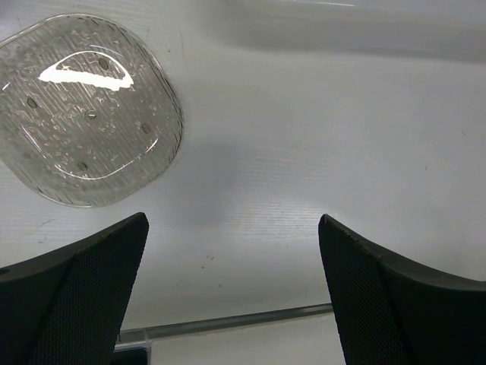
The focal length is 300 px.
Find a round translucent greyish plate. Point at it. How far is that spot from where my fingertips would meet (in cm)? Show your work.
Where the fingertips would meet: at (230, 218), depth ≈ 14.9 cm
Round translucent greyish plate: at (92, 121), depth ≈ 25.9 cm
Ahead = object depth − fingertip depth = 25.9 − 14.9 = 11.0 cm
Right of the fingertips ≈ -12.6 cm
Down from the fingertips ≈ -7.2 cm
Straight-line distance = √(ahead² + right² + down²) = √(11.0² + (-12.6)² + (-7.2)²) = 18.2 cm
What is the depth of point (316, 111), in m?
0.324
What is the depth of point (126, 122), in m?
0.267
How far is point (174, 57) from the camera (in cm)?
26.5
